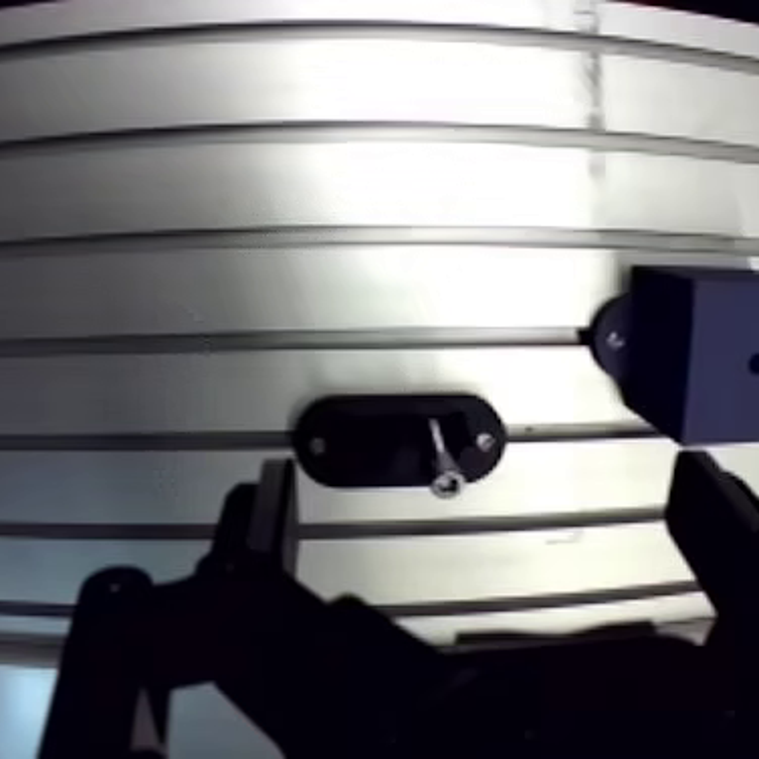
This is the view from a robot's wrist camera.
How wide is the flat black oval holder where the fingers would close on it? Around 45 mm.
Can you tell how far the slotted aluminium table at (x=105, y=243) is from the camera? Around 360 mm.
how long is the flat black oval holder actually, not in the image Around 105 mm.
Of the flat black oval holder and the dark blue cube block, which is a longer way from the camera? The flat black oval holder.
